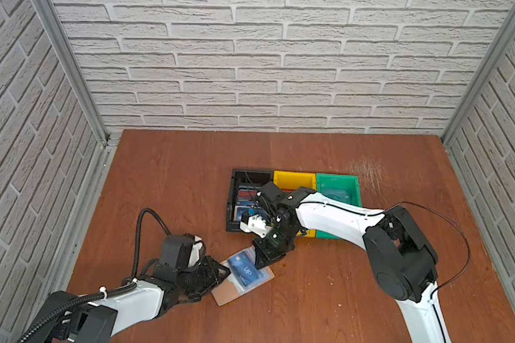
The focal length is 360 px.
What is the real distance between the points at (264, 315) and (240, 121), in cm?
65.1
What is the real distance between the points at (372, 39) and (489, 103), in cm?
41.0
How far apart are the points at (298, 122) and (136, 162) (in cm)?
55.9
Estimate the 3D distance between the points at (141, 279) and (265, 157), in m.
0.644
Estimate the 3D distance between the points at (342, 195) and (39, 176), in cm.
82.0
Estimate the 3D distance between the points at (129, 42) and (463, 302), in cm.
112.1
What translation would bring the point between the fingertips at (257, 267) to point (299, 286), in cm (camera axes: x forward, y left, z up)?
-1.7, -10.7, -4.3
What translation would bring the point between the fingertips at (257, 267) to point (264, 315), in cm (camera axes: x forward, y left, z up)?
-6.4, -2.0, -10.0
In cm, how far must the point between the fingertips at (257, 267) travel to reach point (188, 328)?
21.7
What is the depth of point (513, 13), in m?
0.932
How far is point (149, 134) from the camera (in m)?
1.253
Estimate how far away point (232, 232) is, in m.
0.993
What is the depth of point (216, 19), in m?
0.965
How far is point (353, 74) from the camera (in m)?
1.106
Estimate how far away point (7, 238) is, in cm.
79.0
